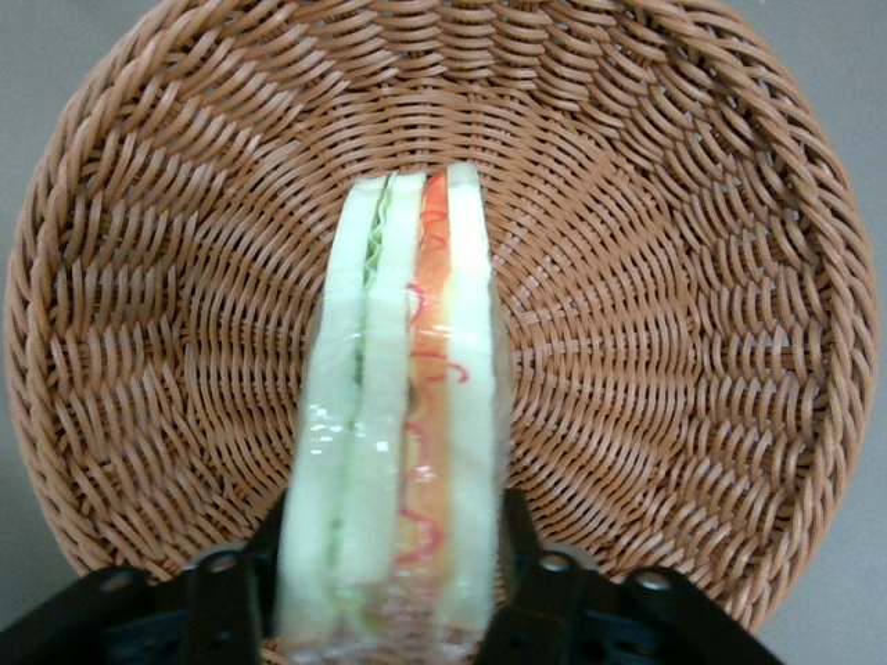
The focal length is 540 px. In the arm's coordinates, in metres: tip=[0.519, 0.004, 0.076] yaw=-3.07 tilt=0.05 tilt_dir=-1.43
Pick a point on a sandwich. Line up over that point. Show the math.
Sandwich: at (402, 430)
Where the gripper would land: (407, 511)
Gap right in the picture ≈ 0.002 m
Gap up in the picture ≈ 0.035 m
Picture right, in the arm's axes = (cos(yaw), sin(yaw)) = (cos(-3.07), sin(-3.07)) = (-0.997, -0.072)
Picture up, in the arm's axes = (-sin(yaw), cos(yaw)) = (0.072, -0.997)
Move = gap right × picture right + gap up × picture up = 0.002 × (-0.997, -0.072) + 0.035 × (0.072, -0.997) = (0.001, -0.035) m
New position = tip + move = (0.519, 0.004) + (0.001, -0.035) = (0.520, -0.031) m
Length of the move = √(0.001² + (-0.035)²) = 0.035 m
Lined up already (within 0.02 m)? 0.035 ≥ 0.02, so no
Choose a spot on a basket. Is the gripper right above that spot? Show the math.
Basket: at (693, 347)
Where the gripper would land: (407, 511)
Gap right in the picture ≈ 0.115 m
Gap up in the picture ≈ 0.041 m
Picture right, in the arm's axes = (cos(yaw), sin(yaw)) = (cos(-3.07), sin(-3.07)) = (-0.997, -0.072)
Picture up, in the arm's axes = (-sin(yaw), cos(yaw)) = (0.072, -0.997)
Move = gap right × picture right + gap up × picture up = 0.115 × (-0.997, -0.072) + 0.041 × (0.072, -0.997) = (-0.112, -0.049) m
New position = tip + move = (0.519, 0.004) + (-0.112, -0.049) = (0.407, -0.045) m
Length of the move = √((-0.112)² + (-0.049)²) = 0.122 m
Lined up (within 0.02 m)? 0.122 ≥ 0.02, so no
